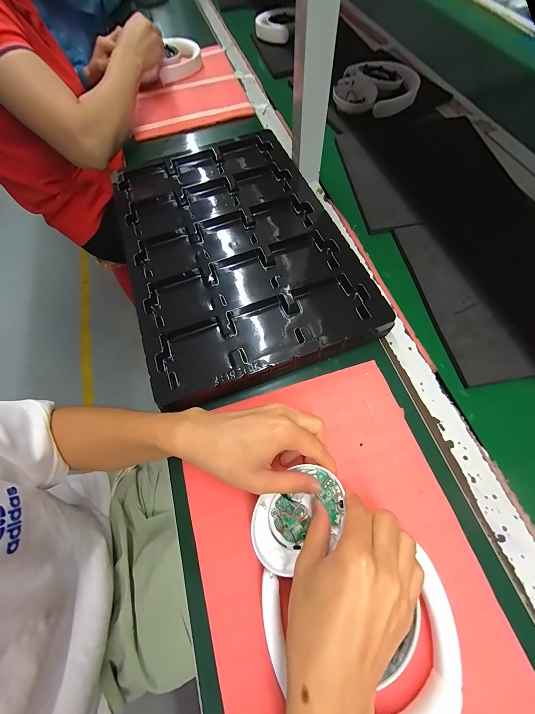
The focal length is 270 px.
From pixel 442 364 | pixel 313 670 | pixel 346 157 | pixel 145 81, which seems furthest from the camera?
pixel 145 81

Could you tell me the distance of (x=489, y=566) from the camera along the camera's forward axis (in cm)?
25.3

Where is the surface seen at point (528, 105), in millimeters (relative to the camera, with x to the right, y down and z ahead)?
(1584, -1523, 1643)

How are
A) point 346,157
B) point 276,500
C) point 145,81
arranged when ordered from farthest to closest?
point 145,81 > point 346,157 > point 276,500

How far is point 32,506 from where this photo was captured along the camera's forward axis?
10.56 inches

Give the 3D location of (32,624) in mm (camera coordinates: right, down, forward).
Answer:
(-192, 219, 221)

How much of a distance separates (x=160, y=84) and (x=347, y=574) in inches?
37.45

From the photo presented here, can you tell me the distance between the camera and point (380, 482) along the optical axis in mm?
282

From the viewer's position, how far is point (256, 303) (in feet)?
1.17

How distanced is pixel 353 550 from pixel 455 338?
286 mm

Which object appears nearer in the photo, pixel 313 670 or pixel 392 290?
pixel 313 670

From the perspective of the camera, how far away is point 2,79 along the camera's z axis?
16.47 inches

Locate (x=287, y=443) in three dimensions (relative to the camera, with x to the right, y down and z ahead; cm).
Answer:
(1.8, 7.7, 23.9)

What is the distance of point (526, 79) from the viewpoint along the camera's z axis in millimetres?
1579

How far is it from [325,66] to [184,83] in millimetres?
492

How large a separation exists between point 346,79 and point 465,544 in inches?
32.04

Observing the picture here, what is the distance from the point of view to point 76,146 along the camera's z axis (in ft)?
1.99

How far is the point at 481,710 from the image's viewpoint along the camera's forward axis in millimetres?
215

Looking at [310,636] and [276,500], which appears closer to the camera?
[310,636]

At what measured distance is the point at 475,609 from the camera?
0.24 meters

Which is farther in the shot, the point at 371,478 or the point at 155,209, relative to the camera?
the point at 155,209

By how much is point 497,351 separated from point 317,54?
0.43 metres

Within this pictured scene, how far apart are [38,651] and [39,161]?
81.5cm
